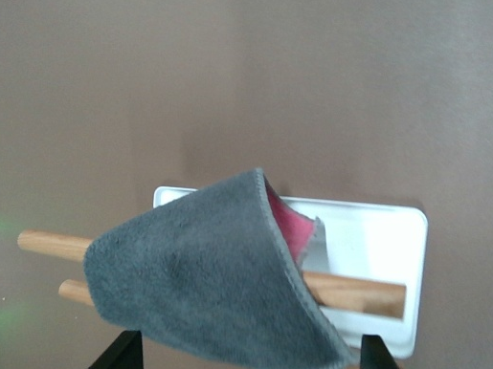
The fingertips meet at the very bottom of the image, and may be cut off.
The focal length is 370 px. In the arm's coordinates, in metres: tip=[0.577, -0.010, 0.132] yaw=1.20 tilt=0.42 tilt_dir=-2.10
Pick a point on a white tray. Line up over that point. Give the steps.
White tray: at (371, 241)
Going straight down, the gripper lands at: (262, 346)
Offset right in the image ≈ 0.030 m
Offset up in the image ≈ 0.039 m
Image right, in the arm's axes = (cos(yaw), sin(yaw)) = (cos(1.20), sin(1.20)) = (0.362, 0.932)
Image up, in the arm's axes = (-sin(yaw), cos(yaw)) = (-0.932, 0.362)
Move = offset right * image right + offset up * image up = 0.030 * (0.362, 0.932) + 0.039 * (-0.932, 0.362) = (-0.025, 0.042) m
New position = tip + move = (0.577, -0.010) + (-0.025, 0.042) = (0.552, 0.032) m
Distance to move = sqrt((-0.025)^2 + 0.042^2) = 0.049 m
Lined up before moving (within 0.02 m)? 0.049 >= 0.02, so no
